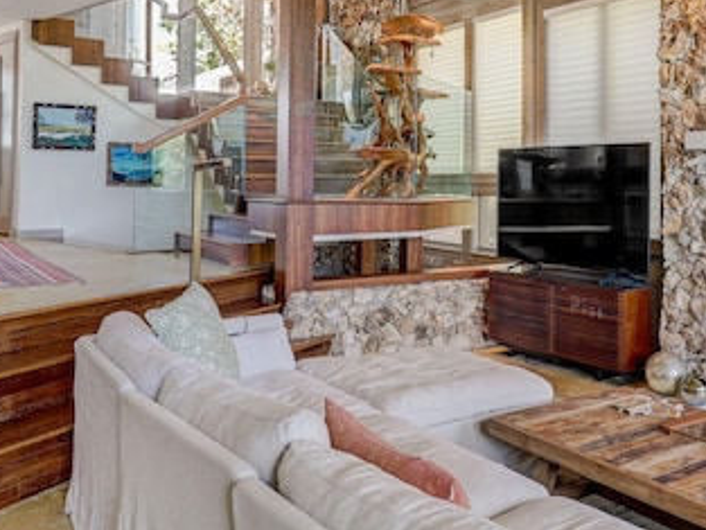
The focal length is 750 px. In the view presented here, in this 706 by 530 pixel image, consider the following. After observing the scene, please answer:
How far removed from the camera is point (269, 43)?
1046 cm

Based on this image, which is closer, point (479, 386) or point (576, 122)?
point (479, 386)

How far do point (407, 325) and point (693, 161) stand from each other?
2331 millimetres

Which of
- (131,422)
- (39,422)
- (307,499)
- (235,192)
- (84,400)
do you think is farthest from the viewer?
(235,192)

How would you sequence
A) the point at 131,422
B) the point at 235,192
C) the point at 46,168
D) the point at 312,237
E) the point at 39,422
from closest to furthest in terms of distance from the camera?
the point at 131,422, the point at 39,422, the point at 312,237, the point at 235,192, the point at 46,168

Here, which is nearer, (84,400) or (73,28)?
(84,400)

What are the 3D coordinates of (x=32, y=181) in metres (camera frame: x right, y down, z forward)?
(-3.33, -0.94, 8.59)

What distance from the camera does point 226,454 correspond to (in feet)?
6.08

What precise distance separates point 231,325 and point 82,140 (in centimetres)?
581

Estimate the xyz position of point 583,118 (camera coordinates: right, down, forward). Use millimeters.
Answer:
(1873, -1190, 5835)

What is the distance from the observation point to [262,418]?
1.90 m

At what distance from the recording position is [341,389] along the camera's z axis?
3371 mm

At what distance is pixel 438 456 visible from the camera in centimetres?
248

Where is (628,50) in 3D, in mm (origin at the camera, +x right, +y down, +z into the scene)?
(2095, -1629, 5356)

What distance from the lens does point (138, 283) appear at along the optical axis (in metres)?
5.36

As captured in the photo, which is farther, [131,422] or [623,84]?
[623,84]

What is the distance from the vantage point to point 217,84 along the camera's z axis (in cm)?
959

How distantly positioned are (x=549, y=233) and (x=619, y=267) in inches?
24.8

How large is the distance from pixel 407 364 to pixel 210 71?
698cm

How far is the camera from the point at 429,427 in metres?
3.08

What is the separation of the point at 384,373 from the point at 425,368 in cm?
19

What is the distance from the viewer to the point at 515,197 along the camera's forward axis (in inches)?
220

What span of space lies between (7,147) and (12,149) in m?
0.22
